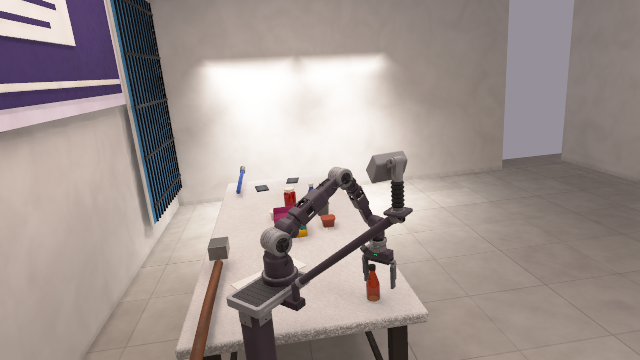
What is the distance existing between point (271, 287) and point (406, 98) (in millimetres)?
4723

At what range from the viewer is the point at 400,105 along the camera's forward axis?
5626mm

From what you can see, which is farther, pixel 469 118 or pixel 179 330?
pixel 469 118

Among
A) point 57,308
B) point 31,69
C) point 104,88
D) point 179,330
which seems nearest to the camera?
point 31,69

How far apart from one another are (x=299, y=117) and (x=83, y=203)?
3.153 m

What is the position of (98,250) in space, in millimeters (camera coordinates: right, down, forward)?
(-1639, 522, 2983)

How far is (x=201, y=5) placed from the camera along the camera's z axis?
4.968 meters

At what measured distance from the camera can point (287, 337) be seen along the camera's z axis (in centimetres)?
149.6

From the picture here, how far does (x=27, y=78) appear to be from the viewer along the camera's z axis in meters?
2.175

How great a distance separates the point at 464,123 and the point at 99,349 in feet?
16.813

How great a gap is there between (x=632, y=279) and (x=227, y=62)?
4699 mm

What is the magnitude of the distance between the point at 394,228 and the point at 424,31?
111.61 inches

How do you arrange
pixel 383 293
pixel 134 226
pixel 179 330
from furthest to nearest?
pixel 134 226 → pixel 179 330 → pixel 383 293

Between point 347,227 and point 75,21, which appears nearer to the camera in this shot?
point 347,227

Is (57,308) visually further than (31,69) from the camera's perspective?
Yes

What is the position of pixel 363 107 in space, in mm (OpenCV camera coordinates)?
(600, -1000, 5563)

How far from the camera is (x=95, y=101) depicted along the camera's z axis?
3.028 metres

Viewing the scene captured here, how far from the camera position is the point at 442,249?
368.3 centimetres

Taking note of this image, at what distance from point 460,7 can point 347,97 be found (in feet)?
6.292

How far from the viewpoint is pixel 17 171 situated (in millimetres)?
2143

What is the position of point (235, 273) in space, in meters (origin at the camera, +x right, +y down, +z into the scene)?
(-0.414, 0.458, 1.977)

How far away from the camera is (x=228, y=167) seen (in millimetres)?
5521

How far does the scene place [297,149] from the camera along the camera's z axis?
18.331ft
